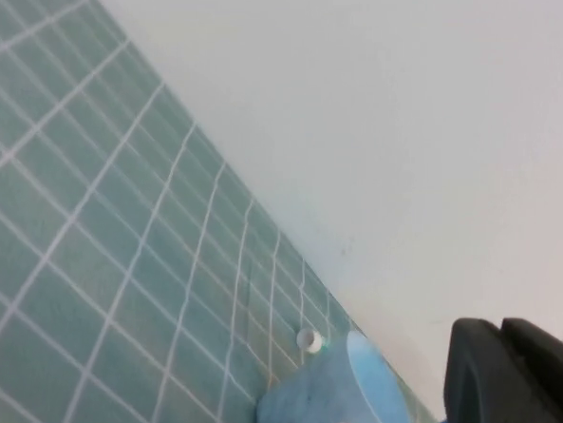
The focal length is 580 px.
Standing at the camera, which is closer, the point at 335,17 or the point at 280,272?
the point at 335,17

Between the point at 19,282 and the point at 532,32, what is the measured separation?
479 mm

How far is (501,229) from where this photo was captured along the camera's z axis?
2.083 ft

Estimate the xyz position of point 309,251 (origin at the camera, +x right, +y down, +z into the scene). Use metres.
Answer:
(0.033, 0.046, 0.661)

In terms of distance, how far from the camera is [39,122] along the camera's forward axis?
361mm

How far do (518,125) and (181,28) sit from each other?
0.34m

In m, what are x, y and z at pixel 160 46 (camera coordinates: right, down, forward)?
(-0.115, -0.158, 0.556)

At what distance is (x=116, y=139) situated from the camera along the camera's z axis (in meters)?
0.43

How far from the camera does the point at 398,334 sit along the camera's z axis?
0.71 m

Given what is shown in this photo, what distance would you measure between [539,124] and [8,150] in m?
0.48

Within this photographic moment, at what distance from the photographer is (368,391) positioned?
1.344 ft

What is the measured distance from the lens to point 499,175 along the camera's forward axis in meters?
0.60

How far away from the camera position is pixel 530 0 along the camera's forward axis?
20.49 inches

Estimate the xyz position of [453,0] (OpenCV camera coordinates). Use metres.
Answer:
(0.154, -0.189, 0.524)

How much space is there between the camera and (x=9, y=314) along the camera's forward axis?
264 millimetres

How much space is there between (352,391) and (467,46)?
0.35 metres

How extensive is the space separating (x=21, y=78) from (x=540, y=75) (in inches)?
17.75

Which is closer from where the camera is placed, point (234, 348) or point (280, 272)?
point (234, 348)

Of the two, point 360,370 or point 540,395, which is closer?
point 540,395

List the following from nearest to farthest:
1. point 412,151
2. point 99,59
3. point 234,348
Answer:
point 234,348 < point 99,59 < point 412,151

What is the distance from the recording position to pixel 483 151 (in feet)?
1.94

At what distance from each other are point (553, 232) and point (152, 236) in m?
0.45

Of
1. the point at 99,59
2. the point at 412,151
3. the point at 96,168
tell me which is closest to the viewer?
the point at 96,168
